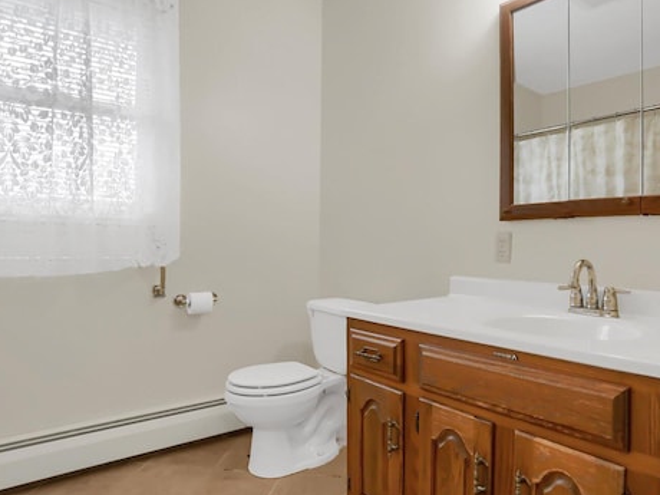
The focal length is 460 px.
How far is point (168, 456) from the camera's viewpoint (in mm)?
2252

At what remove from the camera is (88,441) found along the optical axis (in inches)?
82.8

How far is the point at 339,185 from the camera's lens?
2614 millimetres

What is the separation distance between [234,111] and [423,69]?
1.04m

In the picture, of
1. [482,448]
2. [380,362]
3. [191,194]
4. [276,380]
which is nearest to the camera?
[482,448]

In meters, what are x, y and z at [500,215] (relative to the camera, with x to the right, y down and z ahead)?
(0.66, -0.12, 1.71)

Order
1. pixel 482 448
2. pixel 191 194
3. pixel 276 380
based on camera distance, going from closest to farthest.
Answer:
1. pixel 482 448
2. pixel 276 380
3. pixel 191 194

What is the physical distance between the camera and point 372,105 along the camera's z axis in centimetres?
236

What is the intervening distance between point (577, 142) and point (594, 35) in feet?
1.15

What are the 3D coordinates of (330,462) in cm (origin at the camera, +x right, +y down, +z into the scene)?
(1, 100, 212)

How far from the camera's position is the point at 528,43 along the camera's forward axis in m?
1.63

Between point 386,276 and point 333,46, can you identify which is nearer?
point 386,276

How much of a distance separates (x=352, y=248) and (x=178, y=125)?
105cm

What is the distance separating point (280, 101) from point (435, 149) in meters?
1.07

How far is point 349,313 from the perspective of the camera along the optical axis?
61.4 inches

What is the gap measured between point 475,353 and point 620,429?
0.36 metres

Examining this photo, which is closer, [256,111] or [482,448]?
[482,448]

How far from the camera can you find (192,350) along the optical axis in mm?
2414

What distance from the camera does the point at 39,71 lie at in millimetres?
1944

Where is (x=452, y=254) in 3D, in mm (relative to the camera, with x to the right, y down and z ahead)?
(526, 31, 1905)

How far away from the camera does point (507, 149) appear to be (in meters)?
1.67

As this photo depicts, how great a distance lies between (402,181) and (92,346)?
1.60 m

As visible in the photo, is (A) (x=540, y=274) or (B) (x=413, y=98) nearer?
(A) (x=540, y=274)
